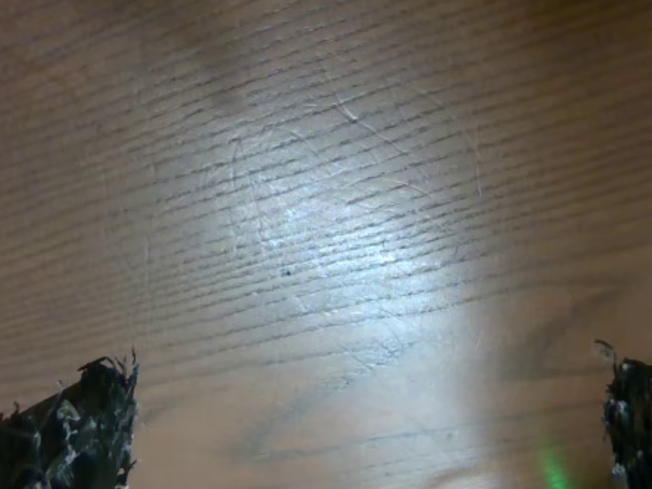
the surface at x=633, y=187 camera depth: 16.0 cm
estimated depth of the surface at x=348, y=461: 24.3 cm
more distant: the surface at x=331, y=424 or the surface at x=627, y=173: the surface at x=331, y=424
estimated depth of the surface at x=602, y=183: 15.9 cm
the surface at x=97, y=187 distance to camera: 16.1 cm
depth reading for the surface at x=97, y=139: 15.2 cm
